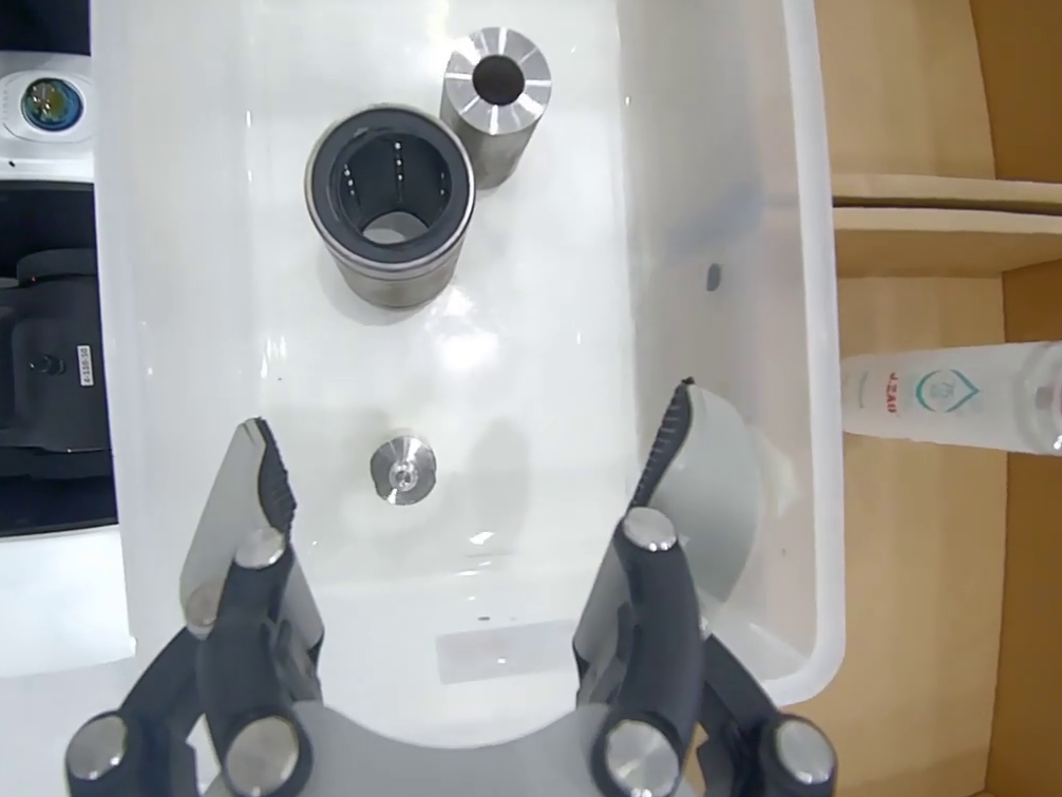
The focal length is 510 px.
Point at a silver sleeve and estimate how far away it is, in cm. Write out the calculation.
Location: (494, 99)
Edges: (443, 81), (534, 127)
Apparent size = √((534 - 443)² + (127 - 81)²) = 102 px
Physical size ≈ 3.5 cm
Depth = focal length × physical size / apparent size = 510 × 3.5 / 102 = 17.5 cm
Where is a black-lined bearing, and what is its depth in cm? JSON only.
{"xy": [389, 206], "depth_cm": 21.1}
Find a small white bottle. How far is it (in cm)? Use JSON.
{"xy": [986, 395], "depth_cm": 16.6}
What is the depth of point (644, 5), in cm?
20.8
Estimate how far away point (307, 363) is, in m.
0.22
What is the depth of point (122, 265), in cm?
12.0
